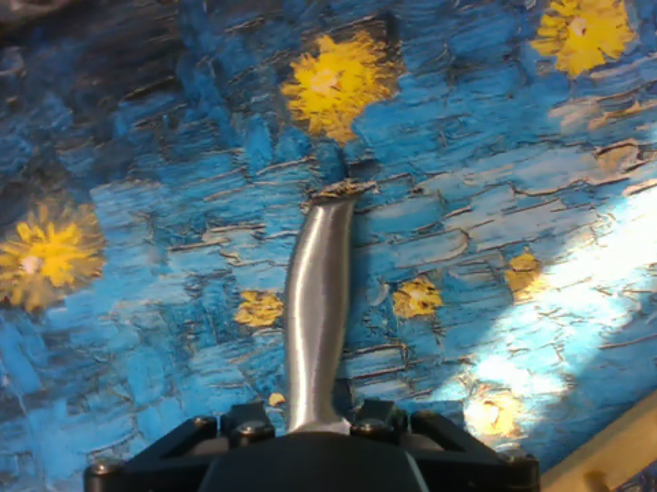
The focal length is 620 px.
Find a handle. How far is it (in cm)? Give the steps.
Location: (319, 301)
Edges: (286, 313), (347, 315)
Size in the image = √((347 - 286)² + (315 - 313)²) = 61 px
Actual size ≈ 3.0 cm
Depth = focal length × actual size / size in the image = 620 × 3.0 / 61 = 30.5 cm
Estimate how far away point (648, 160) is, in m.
0.303
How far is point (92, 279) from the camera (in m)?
0.319
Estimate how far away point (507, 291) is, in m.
0.310
